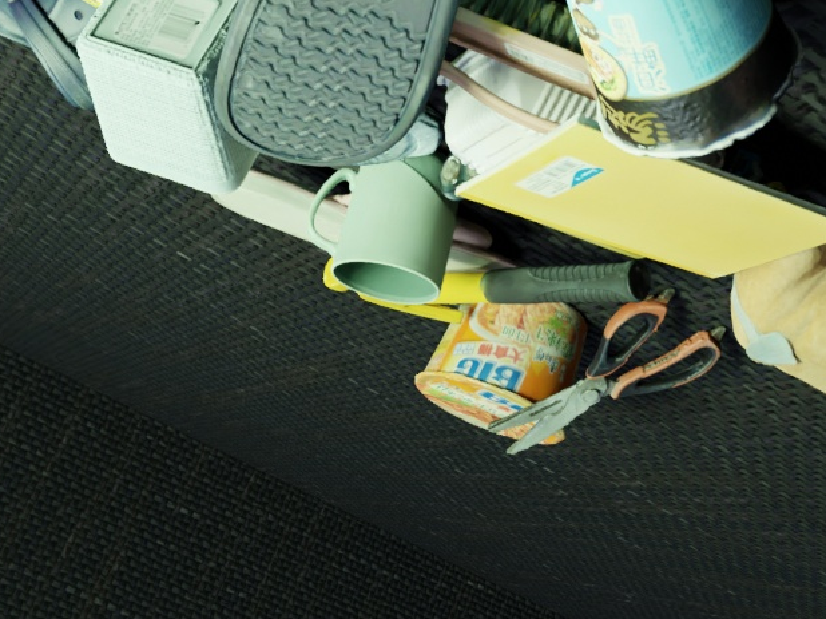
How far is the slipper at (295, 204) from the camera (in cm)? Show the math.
Edges: (224, 194), (510, 266)
Real size parallel to the image plane ~ 25.2 cm
Apparent size = sqrt((510 - 224)**2 + (266 - 194)**2) = 295 px
Focal length ~ 1230 px
Distance from the camera = focal length * real size / apparent size = 1230 * 25.2 / 295 = 105.1 cm
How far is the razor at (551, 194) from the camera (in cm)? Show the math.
Edges: (460, 186), (669, 260)
Real size parallel to the image plane ~ 16.2 cm
Apparent size = sqrt((669 - 460)**2 + (260 - 186)**2) = 222 px
Distance from the camera = focal length * real size / apparent size = 1230 * 16.2 / 222 = 89.8 cm
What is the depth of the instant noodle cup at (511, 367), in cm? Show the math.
Edges: (415, 376), (575, 376)
Real size parallel to the image plane ~ 15.2 cm
Apparent size = 575 - 415 = 160 px
Distance from the camera = focal length * real size / apparent size = 1230 * 15.2 / 160 = 116.8 cm
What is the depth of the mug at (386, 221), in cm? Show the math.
Edges: (393, 161), (393, 303)
Real size parallel to the image plane ~ 11.0 cm
Apparent size = 303 - 161 = 142 px
Distance from the camera = focal length * real size / apparent size = 1230 * 11.0 / 142 = 95.3 cm
